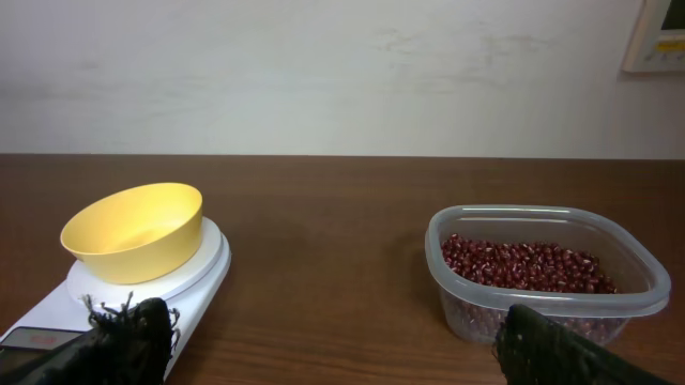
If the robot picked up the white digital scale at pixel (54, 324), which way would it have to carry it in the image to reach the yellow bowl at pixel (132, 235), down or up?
up
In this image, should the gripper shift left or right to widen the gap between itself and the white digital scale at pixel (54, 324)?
right
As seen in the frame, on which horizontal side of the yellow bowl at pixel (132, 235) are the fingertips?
right
